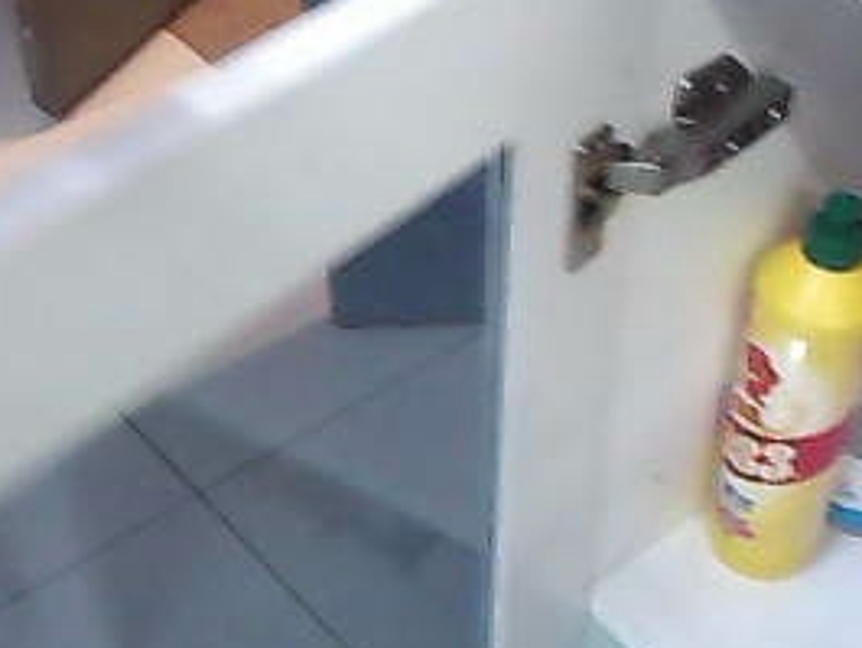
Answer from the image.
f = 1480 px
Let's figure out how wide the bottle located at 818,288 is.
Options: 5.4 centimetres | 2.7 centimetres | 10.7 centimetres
5.4 centimetres
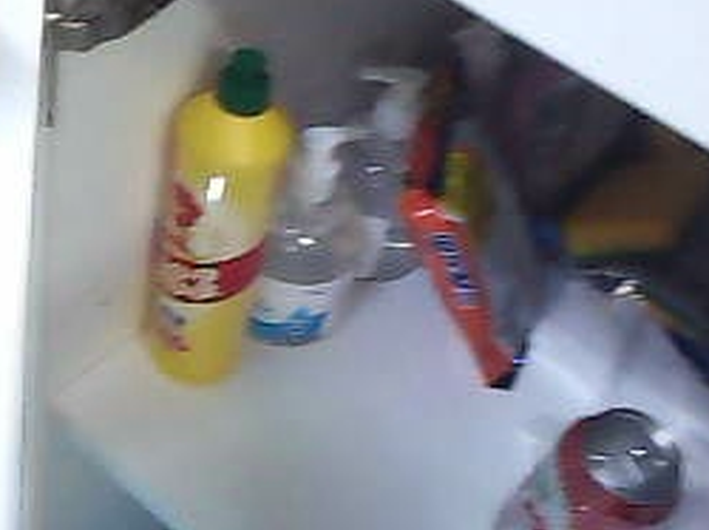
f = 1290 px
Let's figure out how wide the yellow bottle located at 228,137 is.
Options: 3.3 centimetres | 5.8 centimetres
5.8 centimetres
